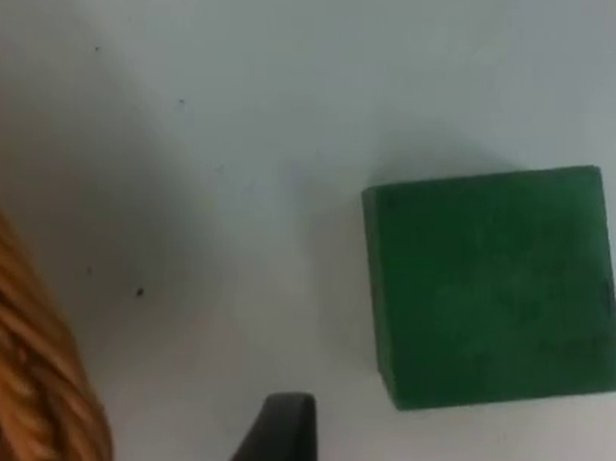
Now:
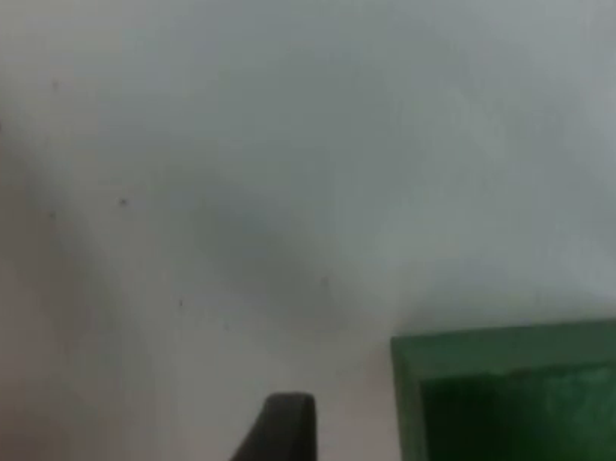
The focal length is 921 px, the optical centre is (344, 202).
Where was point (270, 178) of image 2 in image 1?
[279, 87]
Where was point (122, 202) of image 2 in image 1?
[180, 104]
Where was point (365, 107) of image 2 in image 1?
[343, 39]
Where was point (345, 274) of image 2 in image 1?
[331, 152]
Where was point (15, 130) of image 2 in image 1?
[107, 55]
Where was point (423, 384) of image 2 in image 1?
[378, 192]
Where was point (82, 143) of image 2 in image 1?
[151, 64]
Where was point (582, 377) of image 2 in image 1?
[471, 186]
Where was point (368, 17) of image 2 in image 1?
out of view
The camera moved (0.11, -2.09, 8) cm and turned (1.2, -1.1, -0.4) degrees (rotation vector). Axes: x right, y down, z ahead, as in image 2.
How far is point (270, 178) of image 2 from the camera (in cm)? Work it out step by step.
Match in image 1: (279, 87)
Lens distortion: small
Without the rotation = (279, 87) rotated by (-1.2, 1.1, 0.4) degrees = (298, 106)
Parallax in y = 106 - 178 = -72 px
Pixels from centre = 106 - 202 = -96 px
Depth = (focal length * move down - pixels from centre * move ahead) / parallax = (921 * (-2.09) - (-96) * 8) / (-72) = (-1924.89 - (-768)) / (-72) = -1156.89 / (-72) = 16.1 cm
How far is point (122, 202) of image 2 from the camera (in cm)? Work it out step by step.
Match in image 1: (180, 104)
Lens distortion: small
Without the rotation = (180, 104) rotated by (-1.2, 1.1, 0.4) degrees = (199, 123)
Parallax in y = 123 - 202 = -79 px
Pixels from centre = 123 - 202 = -79 px
Depth = (focal length * move down - pixels from centre * move ahead) / parallax = (921 * (-2.09) - (-79) * 8) / (-79) = (-1924.89 - (-632)) / (-79) = -1292.89 / (-79) = 16.4 cm
